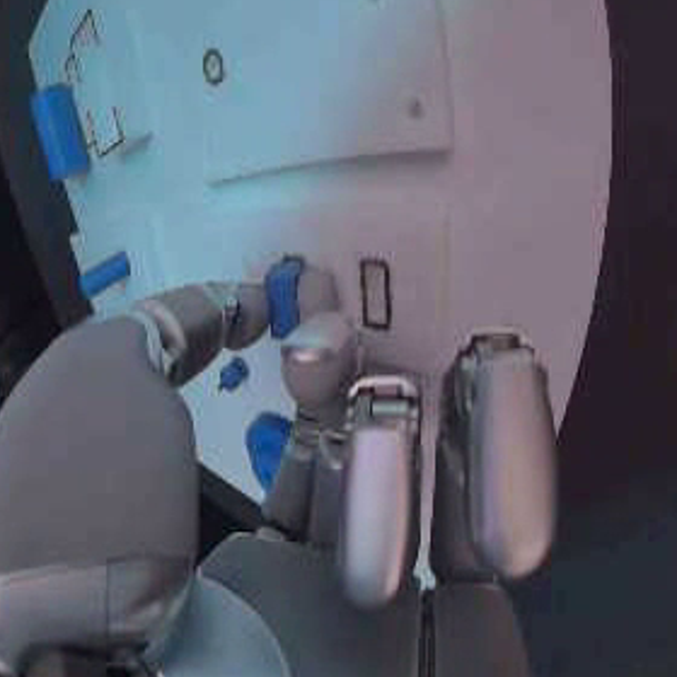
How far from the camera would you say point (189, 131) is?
13.3 centimetres

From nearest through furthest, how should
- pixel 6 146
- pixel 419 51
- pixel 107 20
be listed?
pixel 419 51
pixel 107 20
pixel 6 146

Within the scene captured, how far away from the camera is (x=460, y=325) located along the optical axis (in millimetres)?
121

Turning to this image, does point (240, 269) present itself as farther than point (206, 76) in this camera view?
Yes

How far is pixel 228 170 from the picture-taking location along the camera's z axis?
0.13 m

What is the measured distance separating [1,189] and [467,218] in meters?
0.64

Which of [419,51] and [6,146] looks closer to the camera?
[419,51]

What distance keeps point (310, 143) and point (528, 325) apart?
9.1 centimetres

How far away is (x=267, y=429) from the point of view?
198 millimetres

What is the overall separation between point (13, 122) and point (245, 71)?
1.264 ft

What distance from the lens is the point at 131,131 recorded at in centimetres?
13.6

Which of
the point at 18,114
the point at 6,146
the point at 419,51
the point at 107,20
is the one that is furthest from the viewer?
the point at 6,146

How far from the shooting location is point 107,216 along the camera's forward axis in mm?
193

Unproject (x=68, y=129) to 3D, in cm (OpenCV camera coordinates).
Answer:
(-17.7, -12.2, 15.8)

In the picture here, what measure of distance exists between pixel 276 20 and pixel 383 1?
38mm

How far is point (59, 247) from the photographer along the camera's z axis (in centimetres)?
28.0

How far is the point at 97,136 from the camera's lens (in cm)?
14.1

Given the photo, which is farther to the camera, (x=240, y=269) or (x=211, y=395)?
(x=211, y=395)

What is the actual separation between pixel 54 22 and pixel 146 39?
0.12 meters

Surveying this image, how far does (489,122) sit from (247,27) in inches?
3.41

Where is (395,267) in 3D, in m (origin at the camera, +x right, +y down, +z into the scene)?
(0.021, -0.020, 0.120)

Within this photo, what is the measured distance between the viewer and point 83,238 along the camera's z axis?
0.22m

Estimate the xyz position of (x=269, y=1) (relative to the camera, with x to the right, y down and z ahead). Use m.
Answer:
(-0.017, -0.094, 0.091)
